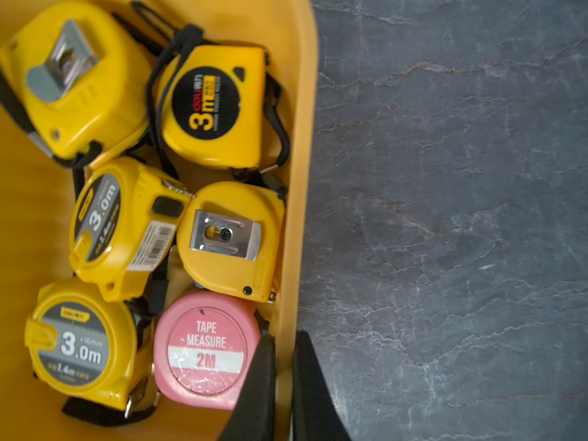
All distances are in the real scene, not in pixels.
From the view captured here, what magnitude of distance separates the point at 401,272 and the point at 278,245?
0.082 m

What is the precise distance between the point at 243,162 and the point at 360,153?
3.02 inches

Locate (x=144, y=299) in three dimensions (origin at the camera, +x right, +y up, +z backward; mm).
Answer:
(-82, -40, -132)

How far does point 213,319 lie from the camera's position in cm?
12.1

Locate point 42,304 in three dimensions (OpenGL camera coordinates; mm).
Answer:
(-123, -38, -115)

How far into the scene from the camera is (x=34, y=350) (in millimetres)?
116

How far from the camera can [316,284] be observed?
0.501 ft

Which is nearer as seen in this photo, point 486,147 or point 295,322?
point 295,322

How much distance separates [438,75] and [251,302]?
0.163 metres

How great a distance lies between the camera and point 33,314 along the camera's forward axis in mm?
116

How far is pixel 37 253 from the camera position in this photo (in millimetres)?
138

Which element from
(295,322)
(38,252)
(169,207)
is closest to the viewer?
(295,322)

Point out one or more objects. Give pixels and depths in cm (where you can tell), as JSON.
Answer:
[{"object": "pink tape measure", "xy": [205, 351], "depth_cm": 12.1}, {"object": "storage box", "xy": [302, 152]}]

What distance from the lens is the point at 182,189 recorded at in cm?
11.5

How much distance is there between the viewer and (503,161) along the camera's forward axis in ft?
0.487

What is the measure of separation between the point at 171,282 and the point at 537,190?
21.5cm

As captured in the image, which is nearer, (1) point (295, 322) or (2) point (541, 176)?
(1) point (295, 322)

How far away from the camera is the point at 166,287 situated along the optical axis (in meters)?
0.136
